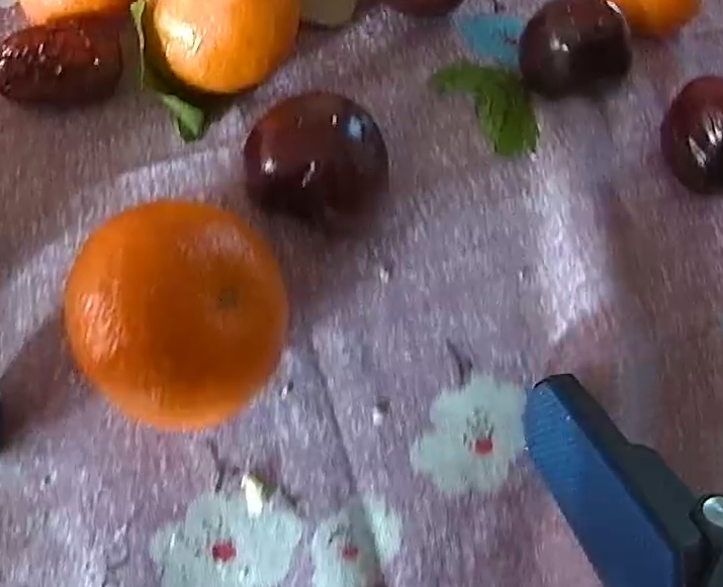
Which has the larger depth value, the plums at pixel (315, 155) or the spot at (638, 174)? The farther one is the spot at (638, 174).
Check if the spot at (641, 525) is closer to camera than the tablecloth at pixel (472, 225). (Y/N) Y
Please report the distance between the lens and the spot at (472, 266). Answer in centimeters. I'd say 12.9 cm.
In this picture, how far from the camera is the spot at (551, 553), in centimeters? About 11.0 cm from the camera.
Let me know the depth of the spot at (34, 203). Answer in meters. Depth: 0.120 m.
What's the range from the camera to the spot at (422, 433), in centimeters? Its depth is about 11.6 cm.
